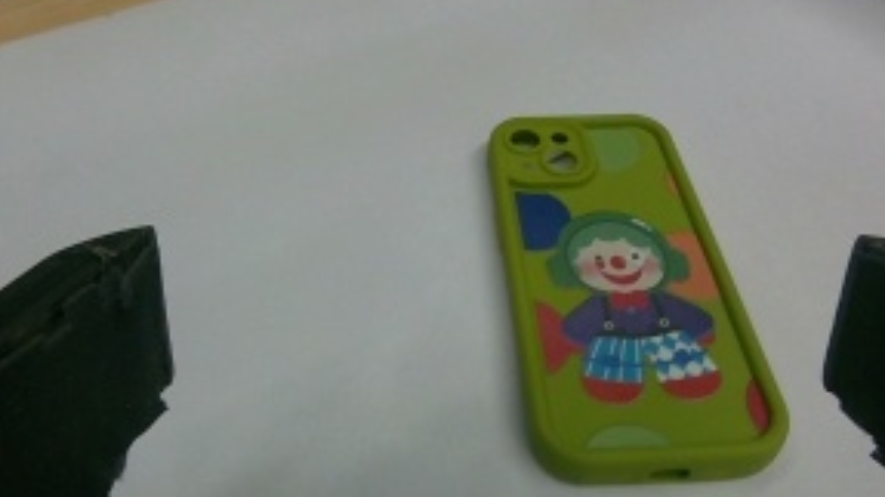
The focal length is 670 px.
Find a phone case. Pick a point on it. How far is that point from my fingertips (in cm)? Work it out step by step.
Where the fingertips would meet: at (492, 277), depth ≈ 11.4 cm
Phone case: at (655, 405), depth ≈ 19.8 cm
Forward = object depth - fingertip depth = 19.8 - 11.4 = 8.4 cm
Right of the fingertips ≈ 5.5 cm
Down from the fingertips ≈ 4.4 cm
Distance = √(forward² + right² + down²) = √(8.4² + 5.5² + 4.4²) = 11.0 cm
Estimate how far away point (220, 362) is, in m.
0.220
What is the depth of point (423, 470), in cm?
19.6
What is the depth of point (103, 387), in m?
0.074
